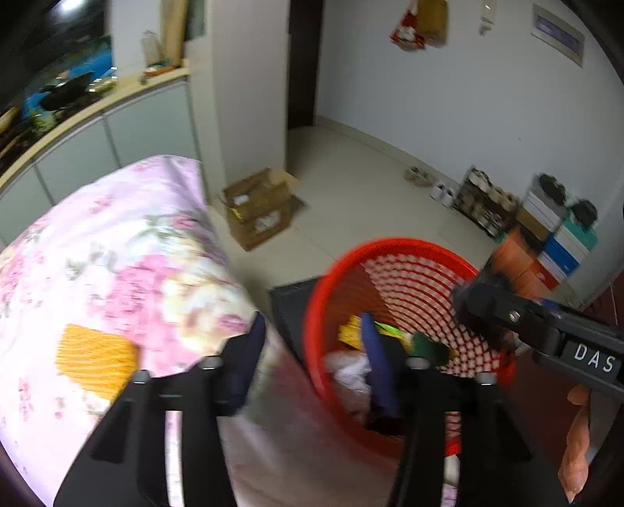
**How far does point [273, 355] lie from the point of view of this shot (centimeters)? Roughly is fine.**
Approximately 15 cm.

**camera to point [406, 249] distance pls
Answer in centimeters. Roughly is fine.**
Its depth is about 23 cm.

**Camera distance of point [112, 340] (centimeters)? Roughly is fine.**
It's 11 cm away.

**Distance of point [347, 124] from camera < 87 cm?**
No

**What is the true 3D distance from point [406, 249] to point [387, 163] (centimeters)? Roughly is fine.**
Close to 170 cm.

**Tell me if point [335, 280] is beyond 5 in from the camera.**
Yes

